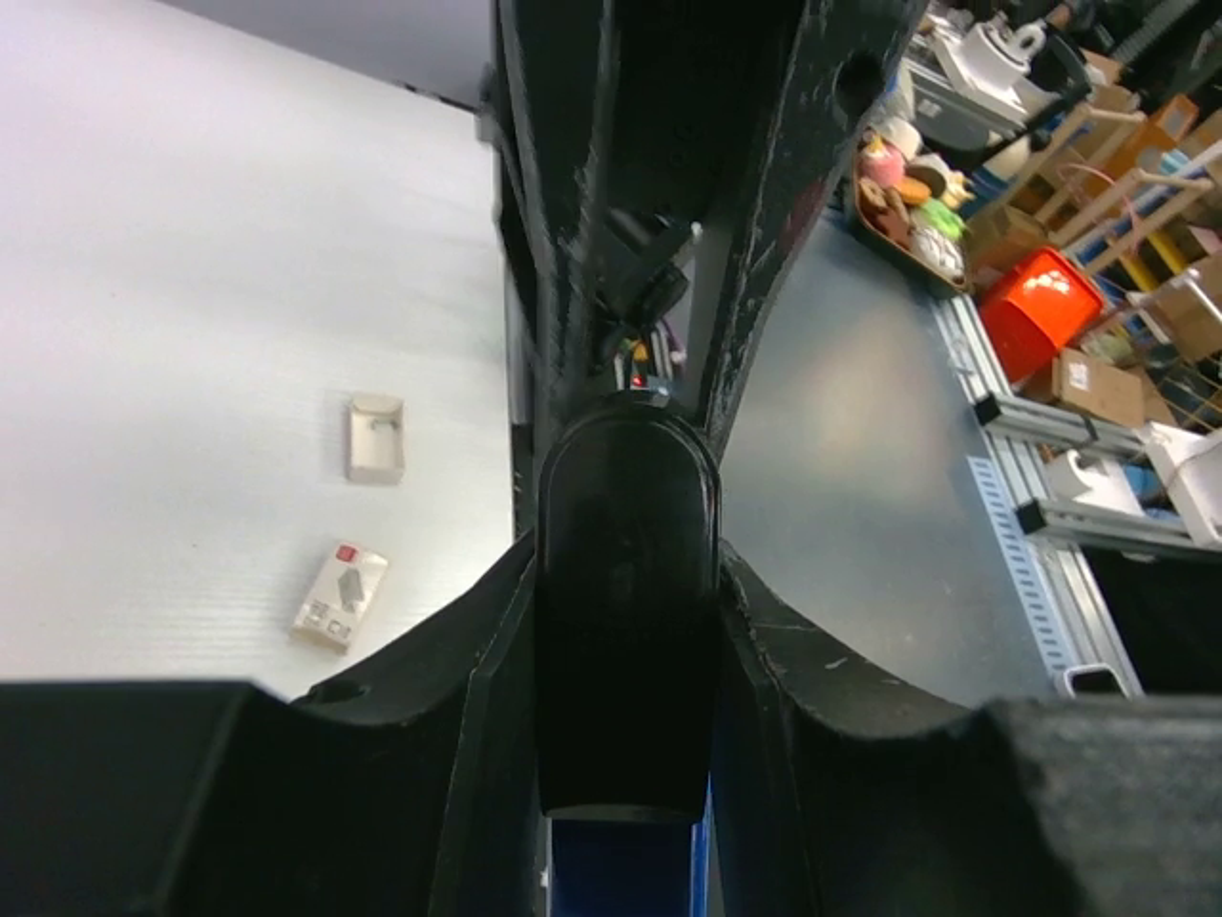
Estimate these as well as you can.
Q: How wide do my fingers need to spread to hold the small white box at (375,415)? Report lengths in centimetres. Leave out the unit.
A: 3.0
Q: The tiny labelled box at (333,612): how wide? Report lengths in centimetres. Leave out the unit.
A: 3.1
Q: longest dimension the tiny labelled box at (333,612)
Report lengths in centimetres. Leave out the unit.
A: 5.2
